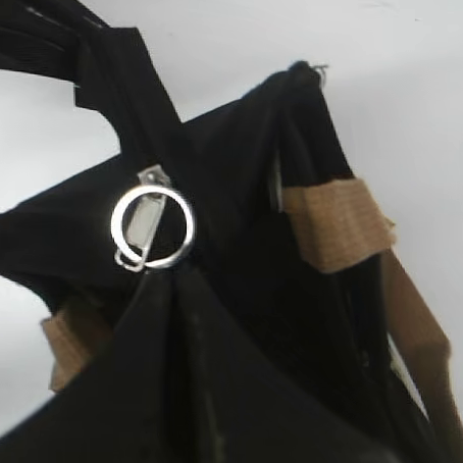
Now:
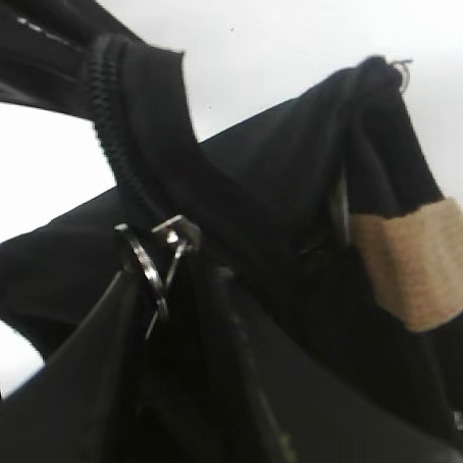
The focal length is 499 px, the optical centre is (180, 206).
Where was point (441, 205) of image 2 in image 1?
[350, 182]
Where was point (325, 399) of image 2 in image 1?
on the gripper
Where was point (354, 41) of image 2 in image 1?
[283, 51]
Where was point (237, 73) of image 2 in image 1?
[182, 78]
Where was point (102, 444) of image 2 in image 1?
on the gripper
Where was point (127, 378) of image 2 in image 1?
on the gripper
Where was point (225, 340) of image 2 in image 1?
on the gripper
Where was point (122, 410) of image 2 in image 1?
on the gripper
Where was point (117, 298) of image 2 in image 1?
on the gripper
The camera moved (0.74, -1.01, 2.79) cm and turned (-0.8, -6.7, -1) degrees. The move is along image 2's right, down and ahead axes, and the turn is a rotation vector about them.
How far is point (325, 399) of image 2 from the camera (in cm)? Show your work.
In image 1: it moves with the camera, so can't triangulate
Depth by eye ≈ 7.0 cm
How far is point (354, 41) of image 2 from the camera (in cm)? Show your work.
In image 1: (283, 51)
Lens distortion: small
Corrected for the turn = (283, 51) rotated by (0.8, 6.7, 1) degrees = (349, 41)
Disparity in x = 349 - 354 = -5 px, too small to triangulate
Depth by eye ≈ 29.0 cm
